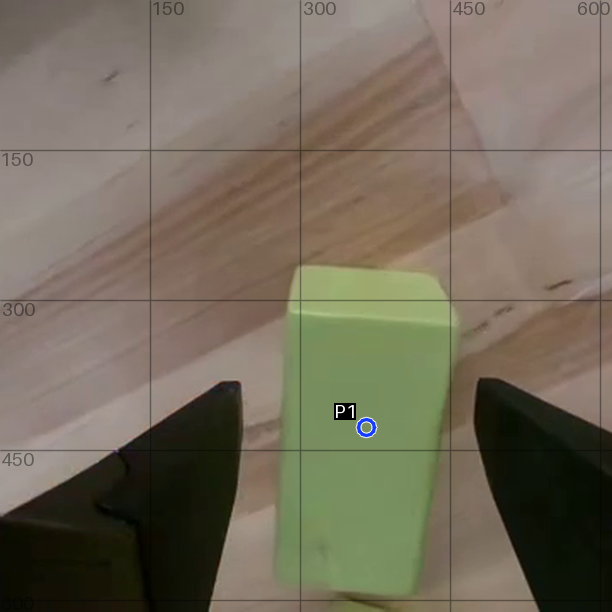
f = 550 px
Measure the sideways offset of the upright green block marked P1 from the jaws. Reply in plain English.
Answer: About 1 mm left.
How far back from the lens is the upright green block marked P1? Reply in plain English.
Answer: The depth is 100 mm.
